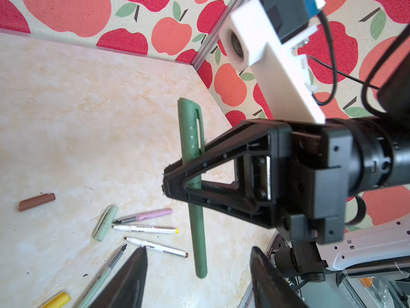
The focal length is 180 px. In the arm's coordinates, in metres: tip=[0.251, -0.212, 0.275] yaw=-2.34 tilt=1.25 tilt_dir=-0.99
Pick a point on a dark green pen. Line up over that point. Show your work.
Dark green pen: pixel (196, 239)
Where the gripper would land: (92, 296)
Offset right in the picture ≈ 0.028 m
Offset up in the picture ≈ 0.023 m
Picture right, in the arm's axes = (cos(yaw), sin(yaw)) = (cos(-2.34), sin(-2.34)) = (-0.696, -0.718)
Picture up, in the arm's axes = (-sin(yaw), cos(yaw)) = (0.718, -0.696)
Move = offset right * picture right + offset up * picture up = 0.028 * (-0.696, -0.718) + 0.023 * (0.718, -0.696) = (-0.003, -0.036) m
Target = tip + move = (0.251, -0.212) + (-0.003, -0.036) = (0.248, -0.248) m
Length of the move = sqrt((-0.003)^2 + (-0.036)^2) = 0.036 m
Already lined up (within 0.02 m)? 0.036 >= 0.02, so no
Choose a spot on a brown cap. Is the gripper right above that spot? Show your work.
Brown cap: pixel (36, 202)
Where the gripper would land: (92, 296)
Offset right in the picture ≈ -0.115 m
Offset up in the picture ≈ 0.100 m
Picture right, in the arm's axes = (cos(yaw), sin(yaw)) = (cos(-2.34), sin(-2.34)) = (-0.696, -0.718)
Picture up, in the arm's axes = (-sin(yaw), cos(yaw)) = (0.718, -0.696)
Move = offset right * picture right + offset up * picture up = -0.115 * (-0.696, -0.718) + 0.100 * (0.718, -0.696) = (0.152, 0.013) m
Target = tip + move = (0.251, -0.212) + (0.152, 0.013) = (0.403, -0.199) m
Length of the move = sqrt(0.152^2 + 0.013^2) = 0.153 m
Lined up (within 0.02 m)? 0.153 >= 0.02, so no
